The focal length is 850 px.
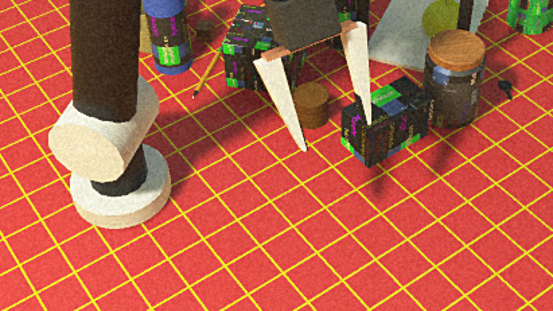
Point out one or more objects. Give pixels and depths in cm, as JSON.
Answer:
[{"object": "box", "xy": [390, 121], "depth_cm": 115.6}]

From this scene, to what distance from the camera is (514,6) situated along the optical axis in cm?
135.4

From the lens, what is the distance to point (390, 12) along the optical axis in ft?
4.664

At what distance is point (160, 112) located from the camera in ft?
4.234

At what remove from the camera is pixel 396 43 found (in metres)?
1.366

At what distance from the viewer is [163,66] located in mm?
1338

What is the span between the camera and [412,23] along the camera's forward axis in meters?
1.400

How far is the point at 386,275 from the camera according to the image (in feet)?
3.515
